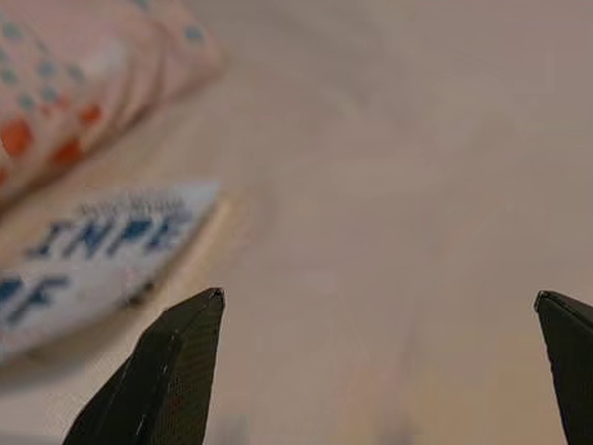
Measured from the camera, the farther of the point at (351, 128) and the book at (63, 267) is the point at (351, 128).
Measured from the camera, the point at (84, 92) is 46 centimetres away.
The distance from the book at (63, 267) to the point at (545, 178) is 34 centimetres.
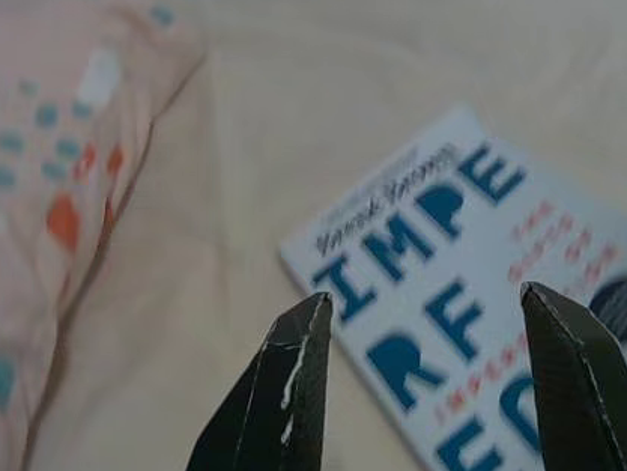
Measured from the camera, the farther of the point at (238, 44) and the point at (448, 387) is the point at (238, 44).
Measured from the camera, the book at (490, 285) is 29 centimetres away.
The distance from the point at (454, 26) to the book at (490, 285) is 27 centimetres.
